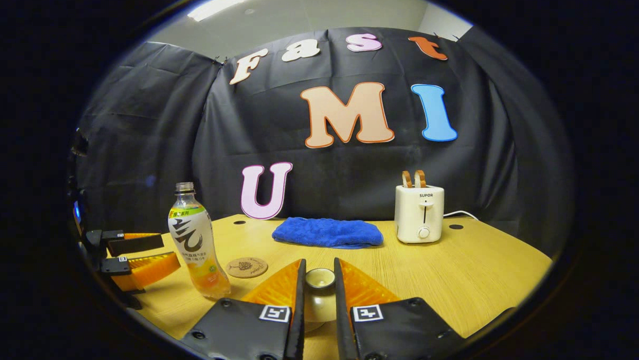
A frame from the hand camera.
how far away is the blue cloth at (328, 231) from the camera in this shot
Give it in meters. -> Close to 0.467 meters.
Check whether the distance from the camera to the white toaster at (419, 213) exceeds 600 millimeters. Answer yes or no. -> No
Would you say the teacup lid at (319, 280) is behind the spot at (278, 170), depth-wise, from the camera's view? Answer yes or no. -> No
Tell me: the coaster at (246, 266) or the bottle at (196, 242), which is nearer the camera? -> The bottle, I think.
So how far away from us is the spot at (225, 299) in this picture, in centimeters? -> Looks like 5.5 centimeters.
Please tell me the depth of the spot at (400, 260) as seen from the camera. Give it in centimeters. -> That's 30.1 centimeters.
